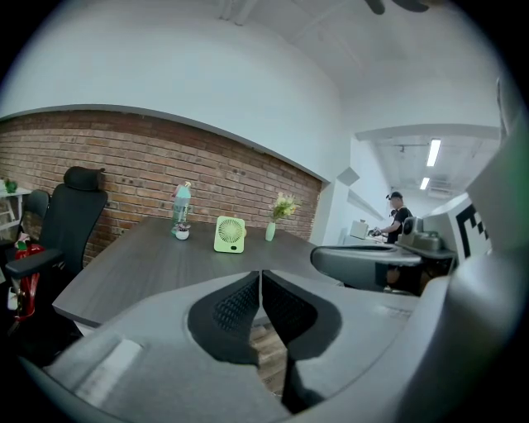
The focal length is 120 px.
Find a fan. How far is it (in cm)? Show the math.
Location: (230, 234)
Opposite edges: (215, 233), (244, 237)
Size in the image = √((244 − 215)² + (237 − 233)²) = 29 px
True size ≈ 13.2 cm
Depth = focal length × true size / size in the image = 120 × 13.2 / 29 = 54.6 cm
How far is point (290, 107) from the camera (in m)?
0.965
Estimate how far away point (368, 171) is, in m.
2.134
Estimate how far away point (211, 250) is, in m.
0.502
